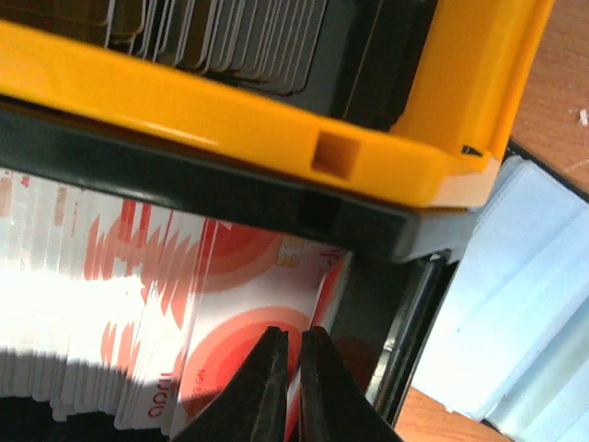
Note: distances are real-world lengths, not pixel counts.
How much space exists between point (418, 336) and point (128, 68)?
0.348ft

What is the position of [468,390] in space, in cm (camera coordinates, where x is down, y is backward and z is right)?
(7.3, -15.1, 7.4)

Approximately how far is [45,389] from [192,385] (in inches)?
1.95

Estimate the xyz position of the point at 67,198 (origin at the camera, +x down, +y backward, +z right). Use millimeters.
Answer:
(-6, -107, -68)

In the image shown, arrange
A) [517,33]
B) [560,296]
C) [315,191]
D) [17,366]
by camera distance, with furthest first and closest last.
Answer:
[560,296], [17,366], [517,33], [315,191]

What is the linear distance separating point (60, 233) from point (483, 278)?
0.493 ft

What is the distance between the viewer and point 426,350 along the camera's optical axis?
151 mm

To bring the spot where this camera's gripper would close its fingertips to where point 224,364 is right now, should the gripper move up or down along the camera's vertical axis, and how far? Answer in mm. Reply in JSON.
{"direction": "down", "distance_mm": 18}

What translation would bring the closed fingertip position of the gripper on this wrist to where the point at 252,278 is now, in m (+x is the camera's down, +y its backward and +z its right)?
(-0.013, -0.025, -0.015)

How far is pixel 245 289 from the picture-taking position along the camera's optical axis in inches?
4.75

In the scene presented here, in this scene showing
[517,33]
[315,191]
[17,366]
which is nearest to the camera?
[315,191]

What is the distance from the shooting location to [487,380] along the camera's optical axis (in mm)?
151

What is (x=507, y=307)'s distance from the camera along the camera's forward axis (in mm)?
143

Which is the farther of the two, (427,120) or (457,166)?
(427,120)

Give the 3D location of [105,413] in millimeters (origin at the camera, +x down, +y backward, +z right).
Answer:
(69, -126, -67)

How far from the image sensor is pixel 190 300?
4.63 inches

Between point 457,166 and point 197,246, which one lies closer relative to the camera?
point 457,166

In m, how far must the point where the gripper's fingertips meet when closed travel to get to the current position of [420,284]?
0.04

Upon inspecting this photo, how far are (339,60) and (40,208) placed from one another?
4.09 inches

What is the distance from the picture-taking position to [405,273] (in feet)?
0.34

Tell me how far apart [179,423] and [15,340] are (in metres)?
0.06

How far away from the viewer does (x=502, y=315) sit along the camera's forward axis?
144 millimetres

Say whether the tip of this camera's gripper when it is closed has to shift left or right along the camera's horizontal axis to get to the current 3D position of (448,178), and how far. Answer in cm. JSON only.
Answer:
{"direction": "right", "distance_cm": 2.7}

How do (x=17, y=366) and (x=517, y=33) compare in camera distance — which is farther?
(x=17, y=366)

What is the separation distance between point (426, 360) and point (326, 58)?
127 millimetres

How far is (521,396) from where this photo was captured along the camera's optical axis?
6.16 inches

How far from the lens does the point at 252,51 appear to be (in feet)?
0.36
